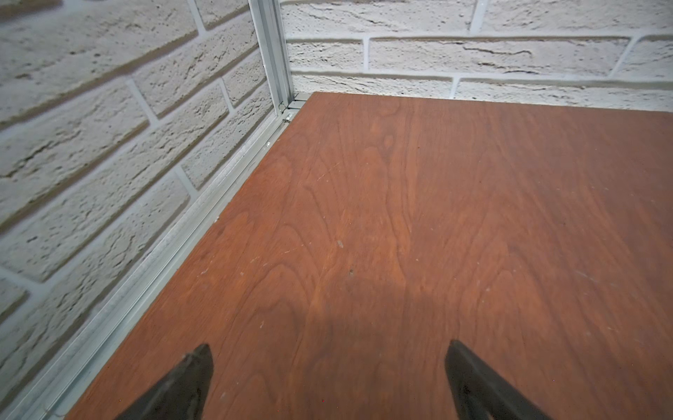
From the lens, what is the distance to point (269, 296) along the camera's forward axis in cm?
18.5

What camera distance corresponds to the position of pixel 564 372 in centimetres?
13.8

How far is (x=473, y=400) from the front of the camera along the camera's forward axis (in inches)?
3.06

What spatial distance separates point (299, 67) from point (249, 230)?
321 mm

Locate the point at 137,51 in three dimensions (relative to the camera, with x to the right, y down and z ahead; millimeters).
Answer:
(-170, -136, 207)

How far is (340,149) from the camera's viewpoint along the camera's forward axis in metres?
0.304

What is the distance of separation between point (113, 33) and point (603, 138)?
19.44 inches

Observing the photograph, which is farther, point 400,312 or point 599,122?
point 599,122

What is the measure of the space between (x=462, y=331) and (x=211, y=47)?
366mm

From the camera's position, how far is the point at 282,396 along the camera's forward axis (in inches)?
5.61

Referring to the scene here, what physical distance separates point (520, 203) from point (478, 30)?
238 mm

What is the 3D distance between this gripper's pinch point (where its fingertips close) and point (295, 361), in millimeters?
73

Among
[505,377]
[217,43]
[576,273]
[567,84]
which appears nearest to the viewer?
[505,377]

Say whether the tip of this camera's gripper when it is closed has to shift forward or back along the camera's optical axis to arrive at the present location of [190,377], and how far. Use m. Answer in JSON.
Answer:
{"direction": "back", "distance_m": 0.017}

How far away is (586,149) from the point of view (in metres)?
0.259

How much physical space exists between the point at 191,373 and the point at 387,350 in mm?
116

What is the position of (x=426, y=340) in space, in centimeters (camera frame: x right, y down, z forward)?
(6.2, 7.6, 15.5)

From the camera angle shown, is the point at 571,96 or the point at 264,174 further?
the point at 571,96

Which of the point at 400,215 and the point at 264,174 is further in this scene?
the point at 264,174

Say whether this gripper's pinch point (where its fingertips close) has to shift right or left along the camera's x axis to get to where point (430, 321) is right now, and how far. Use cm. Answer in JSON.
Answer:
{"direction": "right", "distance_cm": 6.8}

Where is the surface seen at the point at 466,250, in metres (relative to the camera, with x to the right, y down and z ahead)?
(0.112, 0.026, 0.195)

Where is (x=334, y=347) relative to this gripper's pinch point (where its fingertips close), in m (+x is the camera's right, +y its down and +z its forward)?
(0.002, 0.031, 0.061)

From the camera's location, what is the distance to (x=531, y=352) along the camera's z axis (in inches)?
5.76

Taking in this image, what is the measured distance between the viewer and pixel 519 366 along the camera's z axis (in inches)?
5.59

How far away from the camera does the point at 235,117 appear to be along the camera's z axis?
1.105 ft

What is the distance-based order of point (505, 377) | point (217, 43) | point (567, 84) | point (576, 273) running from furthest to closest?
point (567, 84)
point (217, 43)
point (576, 273)
point (505, 377)

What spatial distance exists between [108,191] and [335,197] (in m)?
0.203
